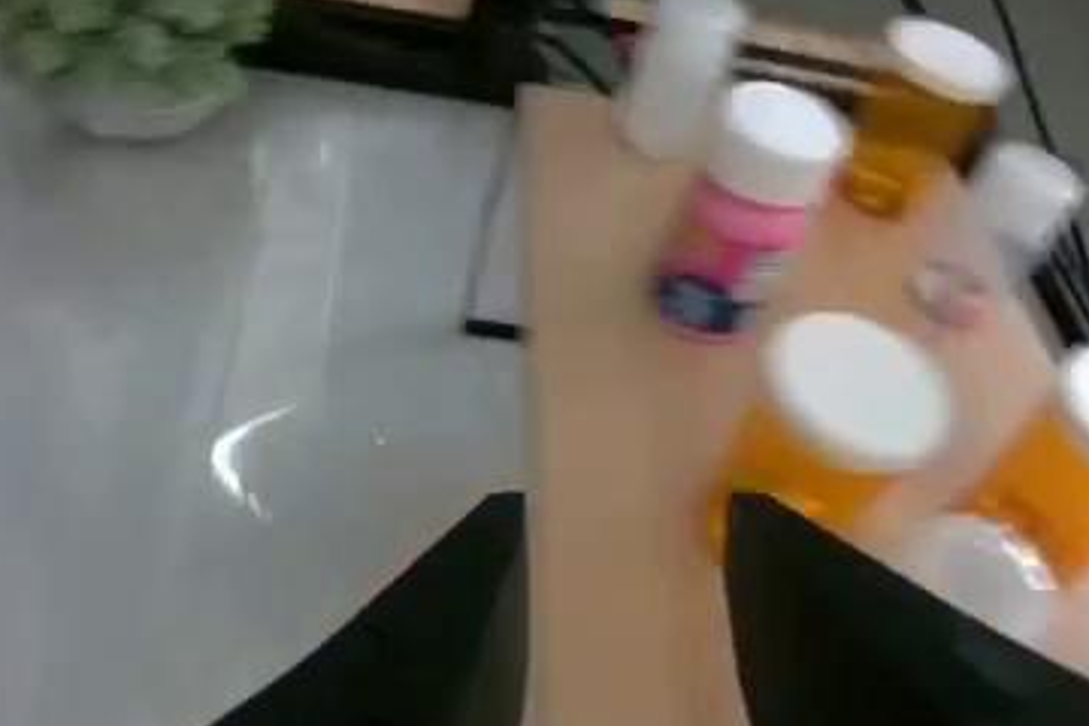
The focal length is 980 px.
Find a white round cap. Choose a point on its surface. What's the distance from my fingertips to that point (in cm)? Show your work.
Where the fingertips would meet: pixel (652, 546), depth ≈ 10.9 cm
White round cap: pixel (854, 382), depth ≈ 22.3 cm
Forward = object depth − fingertip depth = 22.3 − 10.9 = 11.4 cm
Right of the fingertips ≈ 5.7 cm
Down from the fingertips ≈ -1.8 cm
Distance = √(forward² + right² + down²) = √(11.4² + 5.7² + (-1.8)²) = 12.9 cm
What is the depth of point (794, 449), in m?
0.226
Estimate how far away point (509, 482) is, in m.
0.454
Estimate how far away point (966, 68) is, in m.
0.358
